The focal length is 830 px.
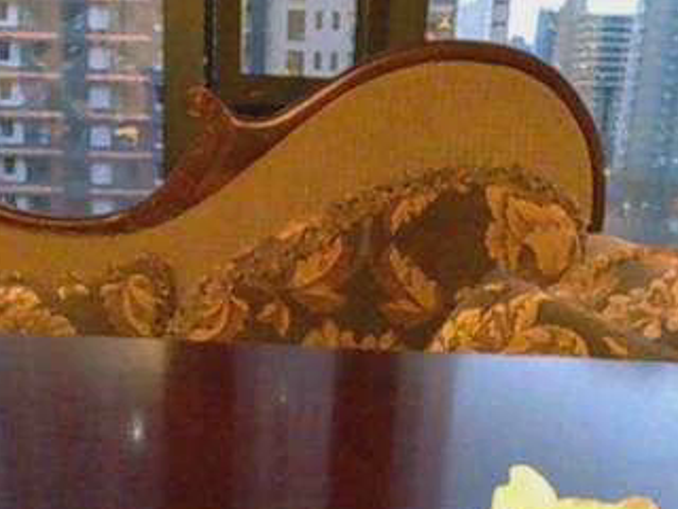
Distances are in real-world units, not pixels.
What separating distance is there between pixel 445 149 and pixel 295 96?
71.7cm

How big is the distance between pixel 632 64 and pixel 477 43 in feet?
2.867

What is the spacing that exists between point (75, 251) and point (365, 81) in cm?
60.2

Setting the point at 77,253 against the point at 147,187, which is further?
the point at 147,187

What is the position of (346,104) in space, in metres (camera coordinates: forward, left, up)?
(1.518, -0.012, 0.264)

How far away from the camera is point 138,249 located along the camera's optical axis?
1.495 metres

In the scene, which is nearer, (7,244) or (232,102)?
(7,244)

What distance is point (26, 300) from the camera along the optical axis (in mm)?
1359

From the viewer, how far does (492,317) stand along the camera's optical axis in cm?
103.7

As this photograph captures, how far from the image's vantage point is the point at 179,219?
1.537 meters

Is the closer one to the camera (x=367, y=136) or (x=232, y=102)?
(x=367, y=136)

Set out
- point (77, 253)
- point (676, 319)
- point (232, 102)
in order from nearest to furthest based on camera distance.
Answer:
1. point (676, 319)
2. point (77, 253)
3. point (232, 102)

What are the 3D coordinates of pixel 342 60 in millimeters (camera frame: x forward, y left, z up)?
(2164, -6, 488)

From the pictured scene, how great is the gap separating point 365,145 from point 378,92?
0.319ft

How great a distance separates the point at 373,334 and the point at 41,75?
1.317 m

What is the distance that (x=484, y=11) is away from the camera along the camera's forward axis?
218.5cm

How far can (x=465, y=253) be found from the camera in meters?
1.304

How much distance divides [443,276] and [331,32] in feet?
3.434

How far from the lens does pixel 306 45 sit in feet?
7.055

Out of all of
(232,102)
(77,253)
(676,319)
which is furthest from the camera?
(232,102)

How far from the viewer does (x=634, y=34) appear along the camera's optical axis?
2.222 metres

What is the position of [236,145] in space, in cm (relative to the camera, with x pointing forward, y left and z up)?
(154.9, 19.0, 20.0)

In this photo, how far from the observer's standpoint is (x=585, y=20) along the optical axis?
220.7 centimetres
